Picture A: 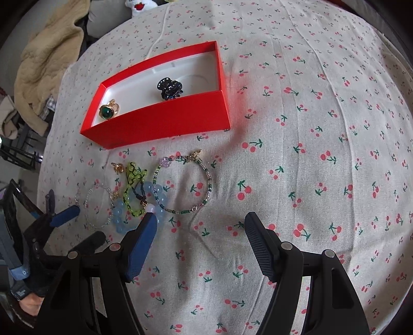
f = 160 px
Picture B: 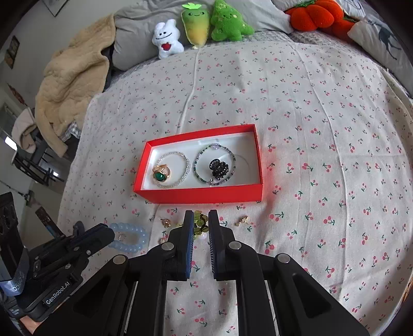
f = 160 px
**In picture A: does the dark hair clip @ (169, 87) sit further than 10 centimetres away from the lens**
yes

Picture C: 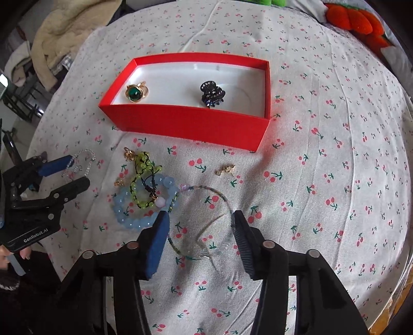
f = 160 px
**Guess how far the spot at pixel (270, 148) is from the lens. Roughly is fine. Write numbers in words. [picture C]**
sixteen centimetres

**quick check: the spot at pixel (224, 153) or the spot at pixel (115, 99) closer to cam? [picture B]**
the spot at pixel (224, 153)

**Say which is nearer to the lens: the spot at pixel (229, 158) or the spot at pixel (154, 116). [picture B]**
the spot at pixel (229, 158)

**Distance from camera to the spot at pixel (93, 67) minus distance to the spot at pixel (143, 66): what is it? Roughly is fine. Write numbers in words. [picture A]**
seventeen centimetres

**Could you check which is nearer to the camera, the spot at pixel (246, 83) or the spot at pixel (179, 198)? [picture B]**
the spot at pixel (179, 198)

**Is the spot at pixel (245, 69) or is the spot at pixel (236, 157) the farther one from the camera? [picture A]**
the spot at pixel (245, 69)

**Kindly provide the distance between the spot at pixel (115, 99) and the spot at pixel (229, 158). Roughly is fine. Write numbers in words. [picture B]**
fifty-five centimetres

